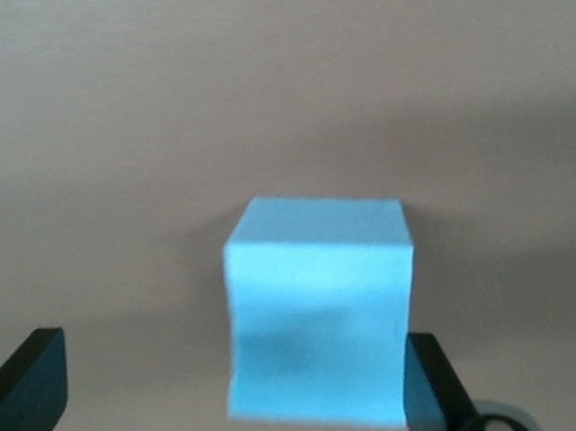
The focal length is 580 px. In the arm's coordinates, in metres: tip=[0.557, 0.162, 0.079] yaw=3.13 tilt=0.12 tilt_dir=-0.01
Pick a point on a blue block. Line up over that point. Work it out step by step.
Blue block: pixel (319, 308)
Spot straight below the gripper: (254, 308)
Gap right in the picture ~ 0.021 m
Gap up in the picture ~ 0.001 m
Picture right, in the arm's axes = (cos(yaw), sin(yaw)) = (cos(3.13), sin(3.13)) = (-1.000, 0.012)
Picture up, in the arm's axes = (-sin(yaw), cos(yaw)) = (-0.012, -1.000)
Move = gap right * picture right + gap up * picture up = 0.021 * (-1.000, 0.012) + 0.001 * (-0.012, -1.000) = (-0.021, -0.001) m
New position = tip + move = (0.557, 0.162) + (-0.021, -0.001) = (0.536, 0.161) m
Distance to move = sqrt((-0.021)**2 + (-0.001)**2) = 0.021 m
Lined up before the move (within 0.02 m)? 0.021 >= 0.02, so no
